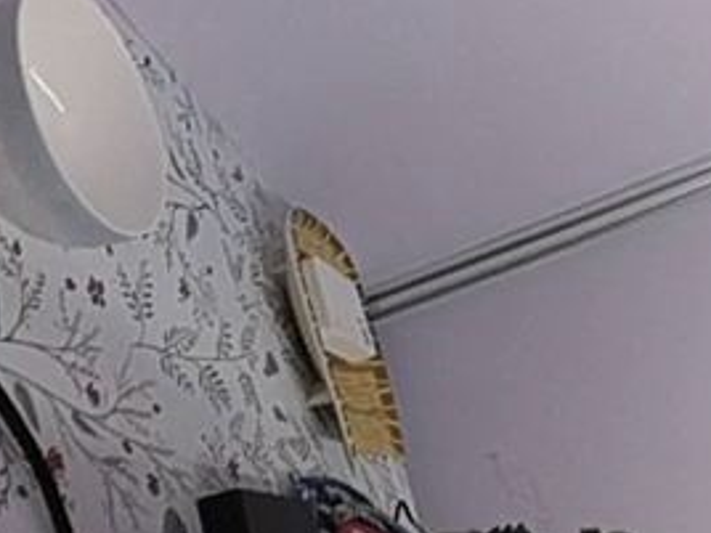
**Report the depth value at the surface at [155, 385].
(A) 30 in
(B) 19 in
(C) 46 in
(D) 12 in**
B

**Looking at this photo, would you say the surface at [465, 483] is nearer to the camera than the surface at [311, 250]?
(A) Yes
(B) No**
B

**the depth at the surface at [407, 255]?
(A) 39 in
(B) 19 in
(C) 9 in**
A

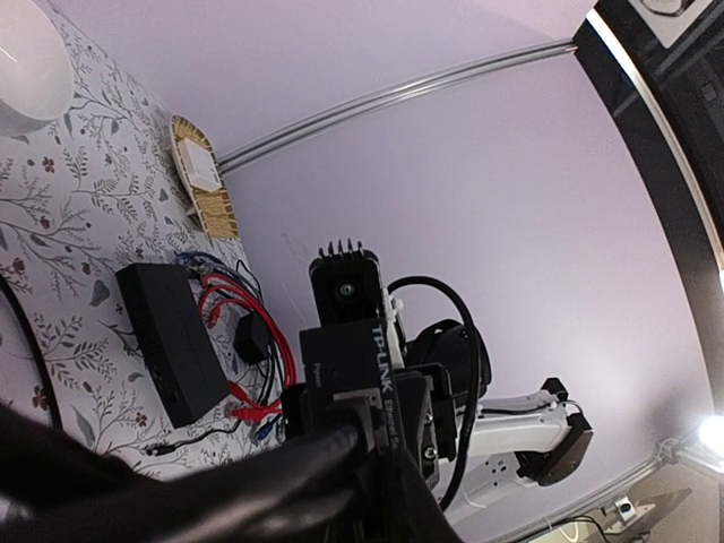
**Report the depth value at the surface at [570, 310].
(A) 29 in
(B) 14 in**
A

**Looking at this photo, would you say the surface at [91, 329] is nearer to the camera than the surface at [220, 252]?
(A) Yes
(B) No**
A

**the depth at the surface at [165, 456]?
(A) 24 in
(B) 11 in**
B

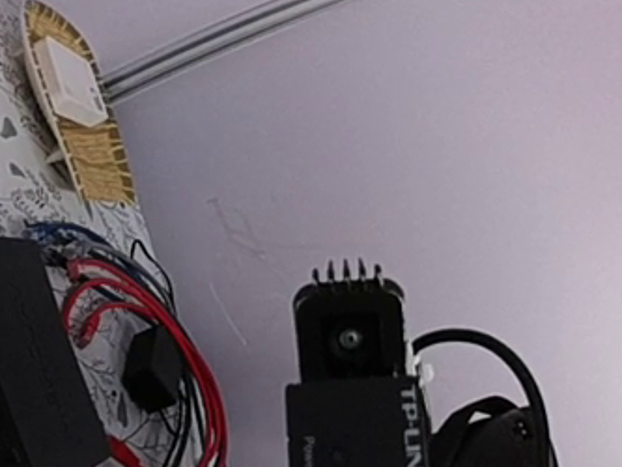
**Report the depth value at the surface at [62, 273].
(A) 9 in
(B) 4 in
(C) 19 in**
C

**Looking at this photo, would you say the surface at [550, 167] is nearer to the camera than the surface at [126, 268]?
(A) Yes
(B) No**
B

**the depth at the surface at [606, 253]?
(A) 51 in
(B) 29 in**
B

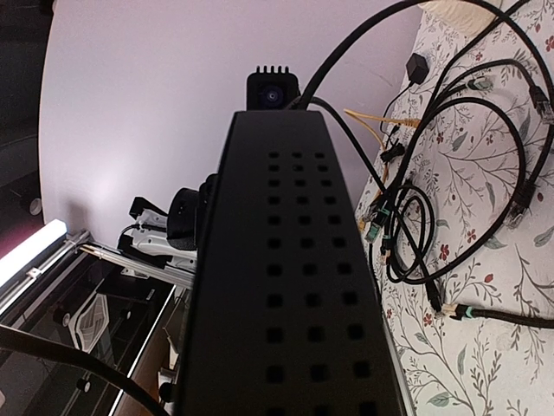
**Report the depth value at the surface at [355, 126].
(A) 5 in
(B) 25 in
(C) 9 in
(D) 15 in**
B

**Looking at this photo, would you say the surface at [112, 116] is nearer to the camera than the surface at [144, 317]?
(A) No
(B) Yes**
B

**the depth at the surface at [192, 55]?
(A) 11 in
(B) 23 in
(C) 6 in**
B

